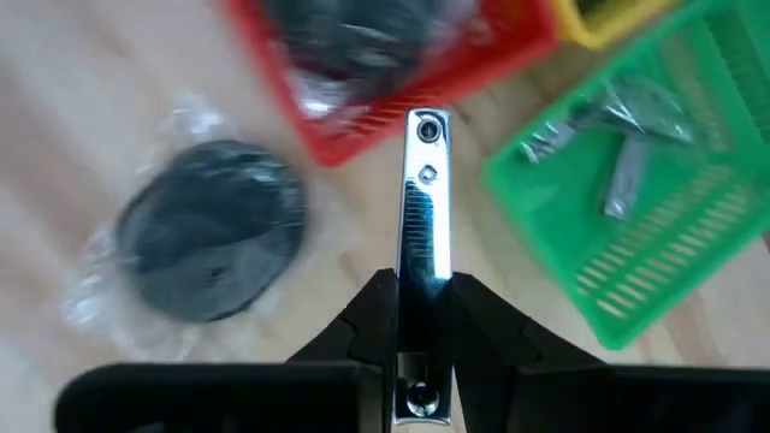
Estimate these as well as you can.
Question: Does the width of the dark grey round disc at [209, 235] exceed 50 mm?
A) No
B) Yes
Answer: B

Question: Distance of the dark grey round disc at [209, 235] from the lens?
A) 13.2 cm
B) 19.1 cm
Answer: B

